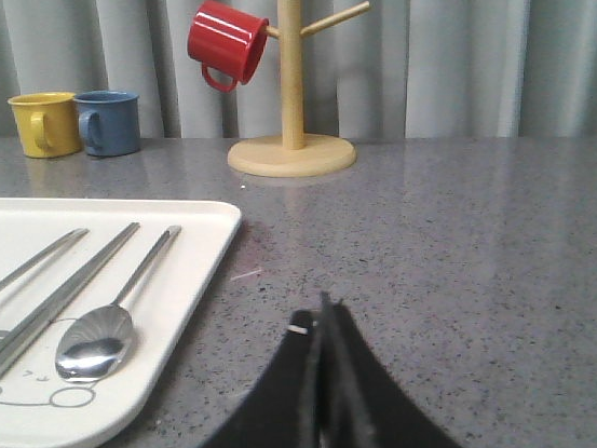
[request] what depth is pixel (355,362) at
[reply] 0.089 m
[request] what depth is pixel (369,150) at
[reply] 0.644 m
[request] what depth is pixel (167,75) at
[reply] 0.712 m
